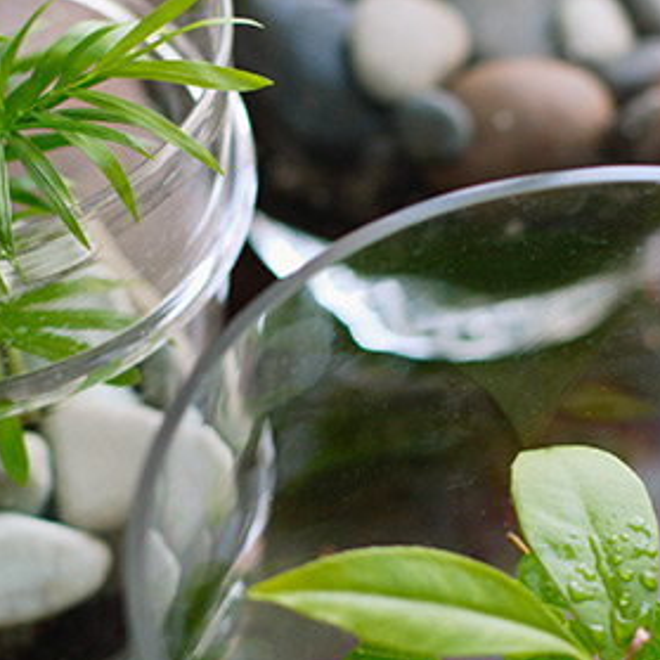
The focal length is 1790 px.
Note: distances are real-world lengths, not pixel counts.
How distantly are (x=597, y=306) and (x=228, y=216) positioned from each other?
0.11 m

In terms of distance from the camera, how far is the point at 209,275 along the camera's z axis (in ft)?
1.62

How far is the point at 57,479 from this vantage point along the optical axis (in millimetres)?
492

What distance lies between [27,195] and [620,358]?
0.16m

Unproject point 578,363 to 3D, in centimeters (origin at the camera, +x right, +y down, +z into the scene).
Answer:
(7, 1, 48)

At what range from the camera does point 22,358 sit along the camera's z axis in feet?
1.49

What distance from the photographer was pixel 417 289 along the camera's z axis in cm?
45

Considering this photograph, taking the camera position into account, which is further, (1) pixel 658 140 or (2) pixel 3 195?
(1) pixel 658 140

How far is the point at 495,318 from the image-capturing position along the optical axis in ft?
1.57

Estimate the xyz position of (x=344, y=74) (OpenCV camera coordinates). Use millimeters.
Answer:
(5, -92, 647)

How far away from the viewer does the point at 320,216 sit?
0.66 m

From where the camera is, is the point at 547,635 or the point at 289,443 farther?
the point at 289,443

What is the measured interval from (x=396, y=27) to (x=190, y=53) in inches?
6.0

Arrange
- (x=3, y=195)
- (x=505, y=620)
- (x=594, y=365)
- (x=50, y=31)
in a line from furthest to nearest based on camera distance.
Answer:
1. (x=50, y=31)
2. (x=594, y=365)
3. (x=3, y=195)
4. (x=505, y=620)

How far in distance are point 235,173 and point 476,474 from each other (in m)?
0.11

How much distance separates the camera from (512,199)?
0.43m

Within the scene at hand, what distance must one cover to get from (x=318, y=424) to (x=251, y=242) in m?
0.23

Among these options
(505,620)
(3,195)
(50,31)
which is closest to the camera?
(505,620)

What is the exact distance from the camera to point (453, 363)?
1.53 ft

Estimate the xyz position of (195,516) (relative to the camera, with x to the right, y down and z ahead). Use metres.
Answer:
(-0.03, 0.04, 0.40)

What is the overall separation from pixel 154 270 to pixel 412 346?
0.07 metres

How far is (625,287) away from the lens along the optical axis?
47 centimetres

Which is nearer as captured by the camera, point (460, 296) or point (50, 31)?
point (460, 296)
